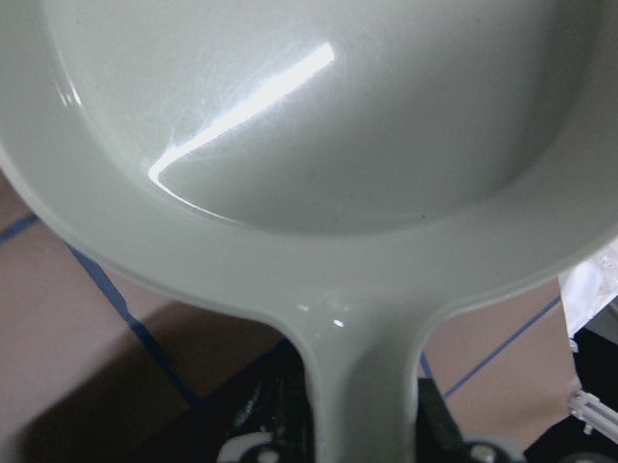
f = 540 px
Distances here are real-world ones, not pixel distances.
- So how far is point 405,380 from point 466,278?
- 1.8 in
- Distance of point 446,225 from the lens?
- 7.9 in
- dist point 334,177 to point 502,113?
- 2.8 in
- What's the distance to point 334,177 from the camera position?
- 8.3 in
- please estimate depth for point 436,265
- 7.0 in
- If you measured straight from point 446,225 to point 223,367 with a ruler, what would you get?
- 14.5 in
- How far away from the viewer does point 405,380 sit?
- 5.4 in
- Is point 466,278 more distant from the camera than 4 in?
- yes
